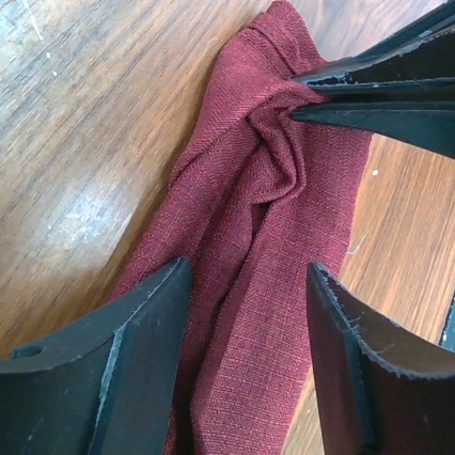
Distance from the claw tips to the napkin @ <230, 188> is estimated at 1.4 in.
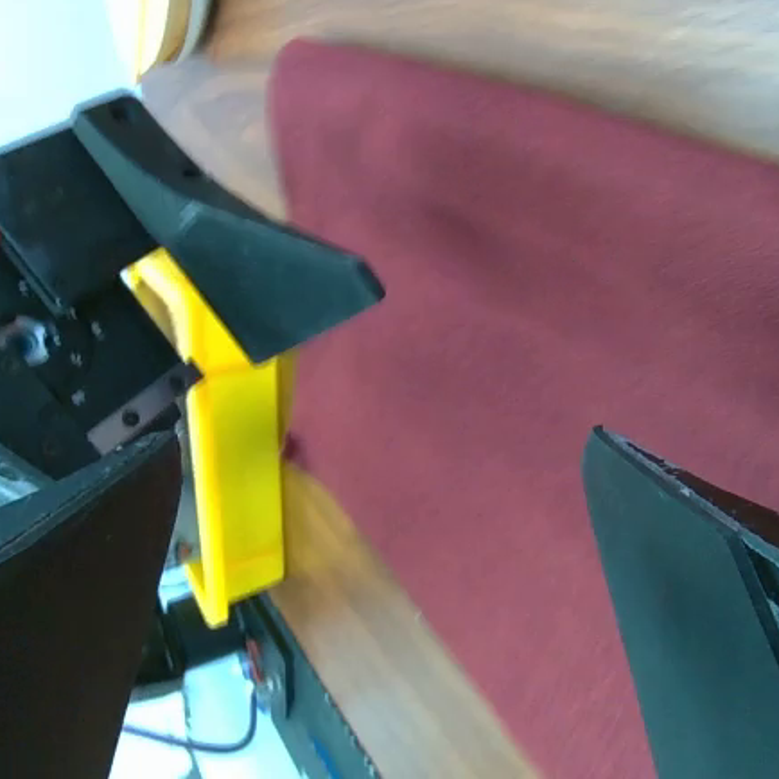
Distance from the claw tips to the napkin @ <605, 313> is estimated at 3.8 in.
